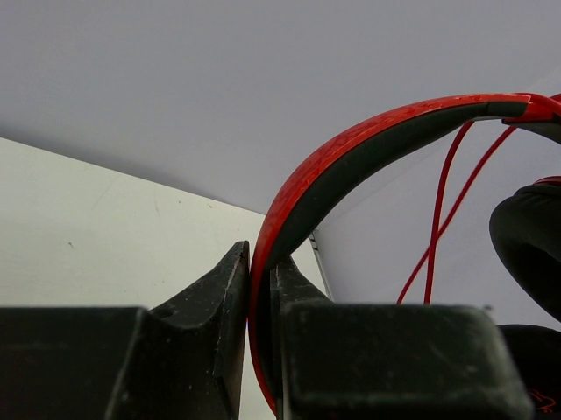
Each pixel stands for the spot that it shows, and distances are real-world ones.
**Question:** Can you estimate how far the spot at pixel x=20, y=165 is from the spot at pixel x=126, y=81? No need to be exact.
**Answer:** 21 cm

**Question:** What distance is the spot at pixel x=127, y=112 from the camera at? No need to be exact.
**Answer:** 55 cm

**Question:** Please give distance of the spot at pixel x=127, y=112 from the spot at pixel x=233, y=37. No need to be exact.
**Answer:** 21 cm

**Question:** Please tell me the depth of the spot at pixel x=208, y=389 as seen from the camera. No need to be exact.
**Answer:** 7 cm

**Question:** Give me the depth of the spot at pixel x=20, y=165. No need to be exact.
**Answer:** 52 cm

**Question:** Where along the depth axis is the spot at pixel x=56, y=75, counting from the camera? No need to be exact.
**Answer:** 47 cm

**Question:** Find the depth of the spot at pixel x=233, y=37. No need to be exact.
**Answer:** 48 cm

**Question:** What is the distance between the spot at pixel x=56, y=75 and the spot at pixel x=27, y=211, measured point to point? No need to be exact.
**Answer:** 20 cm

